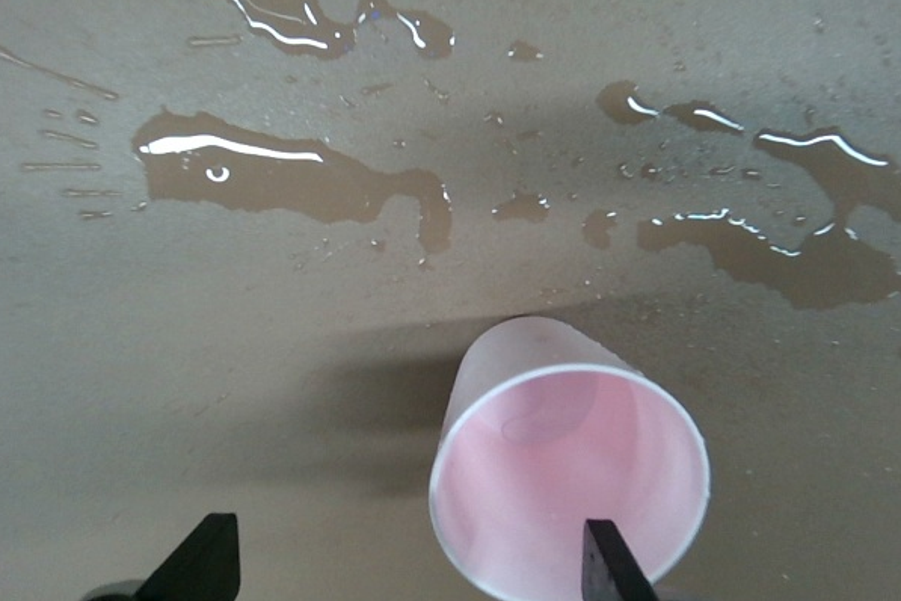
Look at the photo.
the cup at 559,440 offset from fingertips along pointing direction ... 3.1 in
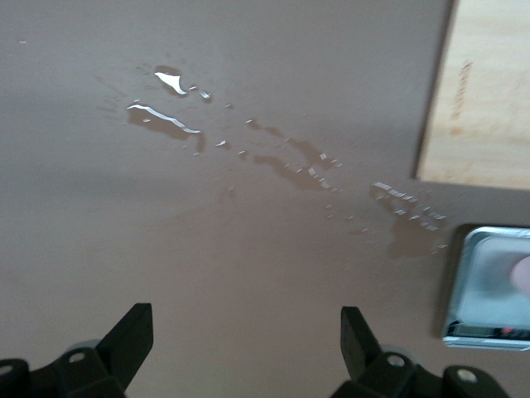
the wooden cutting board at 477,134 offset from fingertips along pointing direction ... 10.5 in
